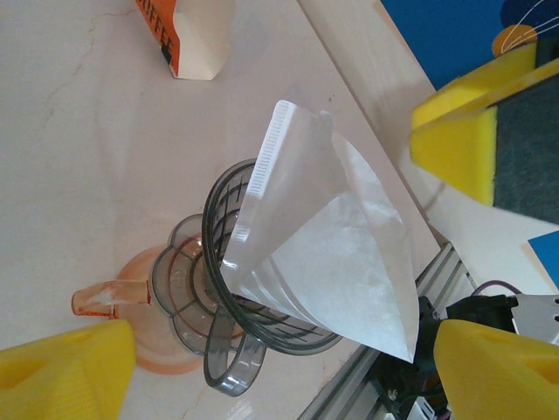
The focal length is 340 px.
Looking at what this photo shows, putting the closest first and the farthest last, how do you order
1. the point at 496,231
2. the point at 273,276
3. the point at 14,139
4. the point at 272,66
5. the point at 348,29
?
the point at 273,276
the point at 14,139
the point at 272,66
the point at 496,231
the point at 348,29

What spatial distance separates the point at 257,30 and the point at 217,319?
1.742 feet

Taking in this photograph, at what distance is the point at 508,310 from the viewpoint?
36.2cm

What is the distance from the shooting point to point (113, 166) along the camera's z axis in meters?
0.311

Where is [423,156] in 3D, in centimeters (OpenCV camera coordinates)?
(6.0, -2.2, 14.3)

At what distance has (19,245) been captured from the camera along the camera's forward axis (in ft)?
0.795

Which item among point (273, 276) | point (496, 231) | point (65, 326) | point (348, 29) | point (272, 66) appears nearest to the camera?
point (273, 276)

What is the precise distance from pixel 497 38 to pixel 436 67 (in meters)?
0.103

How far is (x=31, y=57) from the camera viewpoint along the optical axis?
0.305 meters

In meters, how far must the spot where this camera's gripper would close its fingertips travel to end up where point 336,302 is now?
0.060

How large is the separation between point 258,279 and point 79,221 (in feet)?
0.660

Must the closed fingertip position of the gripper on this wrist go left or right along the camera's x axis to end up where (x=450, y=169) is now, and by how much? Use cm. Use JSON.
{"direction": "right", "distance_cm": 6.5}

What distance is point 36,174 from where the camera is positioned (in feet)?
0.880

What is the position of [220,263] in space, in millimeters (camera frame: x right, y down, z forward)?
(-26, 24, 150)

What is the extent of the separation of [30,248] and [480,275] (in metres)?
0.761

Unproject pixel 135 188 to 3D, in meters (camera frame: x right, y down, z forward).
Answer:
(-0.133, -0.019, 0.317)

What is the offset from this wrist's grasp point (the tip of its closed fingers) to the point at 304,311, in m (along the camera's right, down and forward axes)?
(0.009, 0.009, 0.053)

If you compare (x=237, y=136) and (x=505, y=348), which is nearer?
(x=505, y=348)

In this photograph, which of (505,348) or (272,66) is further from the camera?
(272,66)

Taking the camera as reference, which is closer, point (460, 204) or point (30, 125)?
point (30, 125)

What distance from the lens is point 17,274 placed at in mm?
235

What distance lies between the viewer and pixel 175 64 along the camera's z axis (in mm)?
397

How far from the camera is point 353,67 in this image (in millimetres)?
742

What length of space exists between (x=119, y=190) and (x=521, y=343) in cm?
30.8

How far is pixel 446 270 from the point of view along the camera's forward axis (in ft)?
2.129

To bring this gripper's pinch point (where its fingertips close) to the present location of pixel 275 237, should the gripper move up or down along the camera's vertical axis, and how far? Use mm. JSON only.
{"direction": "up", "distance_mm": 23}

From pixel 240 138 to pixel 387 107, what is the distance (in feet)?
1.373
